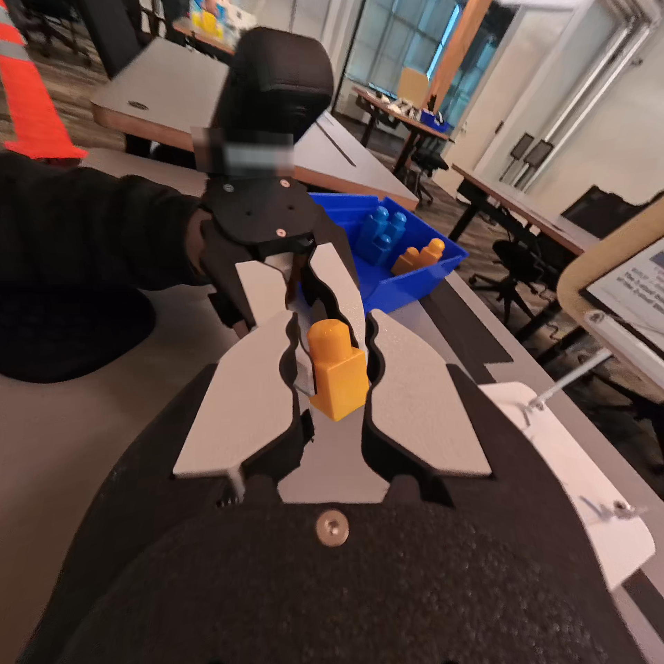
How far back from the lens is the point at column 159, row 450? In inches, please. 2.6in
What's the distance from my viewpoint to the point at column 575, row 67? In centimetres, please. 374.1cm
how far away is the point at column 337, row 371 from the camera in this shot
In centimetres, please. 16.6cm
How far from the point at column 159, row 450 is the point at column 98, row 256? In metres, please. 0.247m
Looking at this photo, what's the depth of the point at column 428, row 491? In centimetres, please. 6.4cm
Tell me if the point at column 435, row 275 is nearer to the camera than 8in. no
